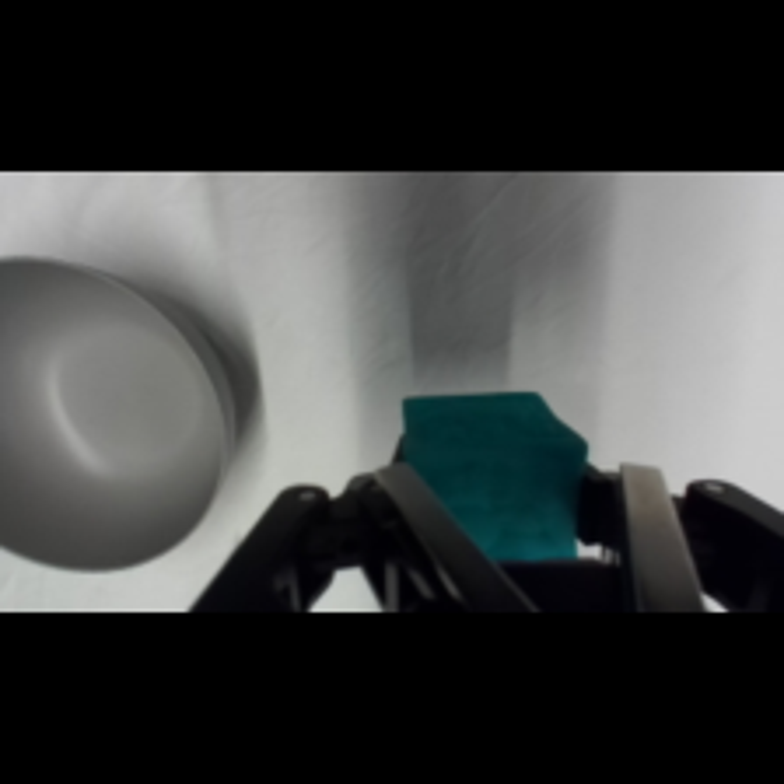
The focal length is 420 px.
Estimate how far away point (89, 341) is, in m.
0.27
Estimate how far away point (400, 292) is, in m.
0.25
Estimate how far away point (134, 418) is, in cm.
27.9
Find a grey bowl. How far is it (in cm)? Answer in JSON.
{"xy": [117, 414], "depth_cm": 27.9}
